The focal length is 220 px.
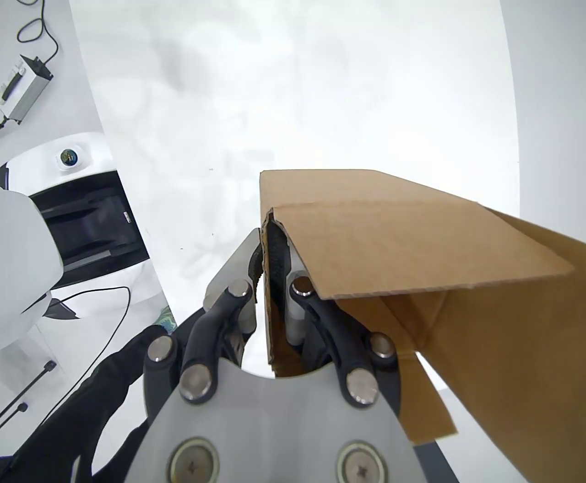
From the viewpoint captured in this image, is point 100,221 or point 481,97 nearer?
point 481,97

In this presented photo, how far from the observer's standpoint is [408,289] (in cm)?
6.5

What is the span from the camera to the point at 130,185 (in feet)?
1.030

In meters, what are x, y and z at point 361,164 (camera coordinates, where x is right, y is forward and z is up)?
(0.114, 0.315, 0.103)

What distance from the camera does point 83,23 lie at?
0.848 ft

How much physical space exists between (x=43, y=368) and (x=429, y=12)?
201.5 cm

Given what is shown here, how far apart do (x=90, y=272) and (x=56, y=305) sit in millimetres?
194

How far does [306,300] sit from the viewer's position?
0.077 meters

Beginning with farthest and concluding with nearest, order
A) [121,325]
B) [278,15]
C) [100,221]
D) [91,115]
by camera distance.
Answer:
[121,325]
[91,115]
[100,221]
[278,15]

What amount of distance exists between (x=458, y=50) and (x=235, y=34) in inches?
12.29

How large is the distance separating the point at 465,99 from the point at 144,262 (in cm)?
86.8

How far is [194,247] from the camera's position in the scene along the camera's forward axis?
0.338 metres

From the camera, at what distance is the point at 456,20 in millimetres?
270

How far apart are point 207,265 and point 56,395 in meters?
1.776

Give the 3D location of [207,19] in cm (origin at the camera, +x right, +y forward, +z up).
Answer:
(-9.7, 26.8, 28.2)

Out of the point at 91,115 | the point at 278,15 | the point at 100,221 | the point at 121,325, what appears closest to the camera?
the point at 278,15

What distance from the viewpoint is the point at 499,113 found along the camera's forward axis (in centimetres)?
29.3

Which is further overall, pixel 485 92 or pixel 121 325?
pixel 121 325

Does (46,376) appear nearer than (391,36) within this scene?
No

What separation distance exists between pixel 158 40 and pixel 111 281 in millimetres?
702

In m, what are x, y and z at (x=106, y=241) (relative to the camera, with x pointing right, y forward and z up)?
(-0.587, 0.722, -0.018)

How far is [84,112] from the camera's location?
929 mm

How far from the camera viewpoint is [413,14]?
270 millimetres
